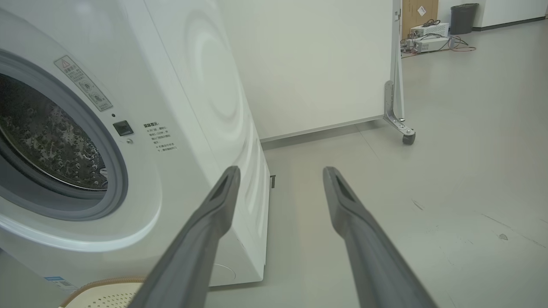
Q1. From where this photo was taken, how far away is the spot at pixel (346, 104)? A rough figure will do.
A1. 97 cm

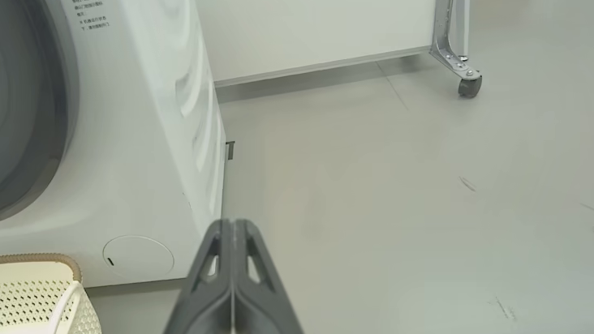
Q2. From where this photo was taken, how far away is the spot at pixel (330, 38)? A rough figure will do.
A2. 112 cm

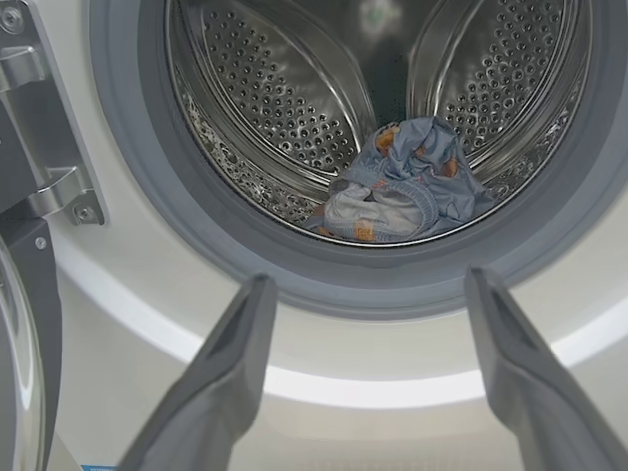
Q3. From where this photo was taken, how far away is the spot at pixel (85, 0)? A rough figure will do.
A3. 25 cm

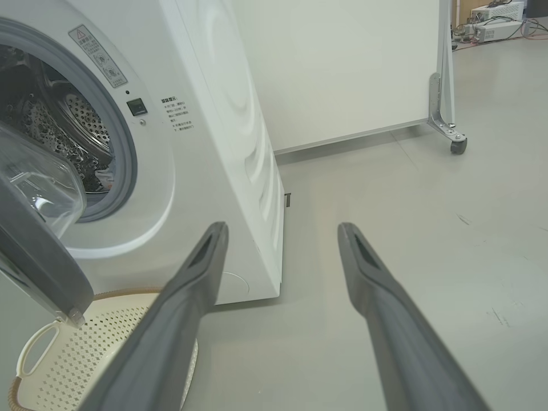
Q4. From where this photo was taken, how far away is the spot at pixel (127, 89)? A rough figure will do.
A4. 38 cm

